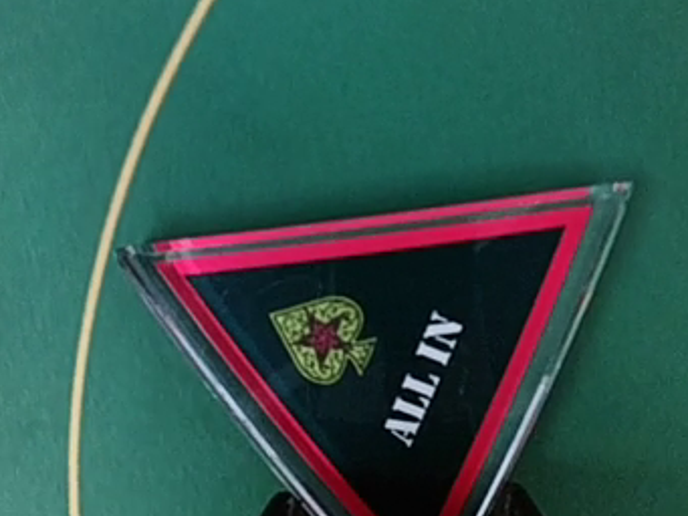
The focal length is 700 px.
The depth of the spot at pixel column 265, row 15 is 9.6 centimeters.
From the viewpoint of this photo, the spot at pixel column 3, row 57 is 10.1 centimeters away.
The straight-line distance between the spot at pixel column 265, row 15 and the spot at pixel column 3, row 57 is 4.5 centimeters.
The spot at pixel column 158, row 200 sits 10.0 centimeters from the camera.
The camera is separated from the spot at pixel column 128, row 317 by 10.1 centimeters.
